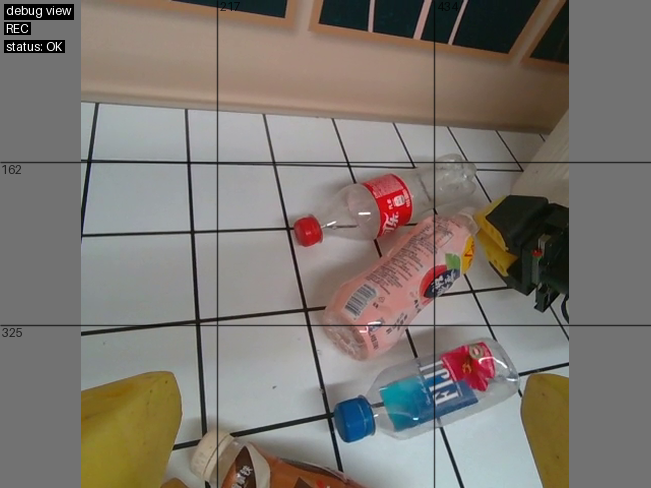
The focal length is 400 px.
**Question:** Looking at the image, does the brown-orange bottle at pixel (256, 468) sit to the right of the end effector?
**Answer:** no

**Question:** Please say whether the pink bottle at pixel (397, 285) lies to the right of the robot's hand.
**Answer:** yes

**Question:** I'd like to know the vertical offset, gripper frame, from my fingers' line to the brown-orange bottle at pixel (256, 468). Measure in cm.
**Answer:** down by 18.2 centimeters

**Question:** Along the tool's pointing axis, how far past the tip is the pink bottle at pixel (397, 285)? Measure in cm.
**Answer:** about 24.0 centimeters

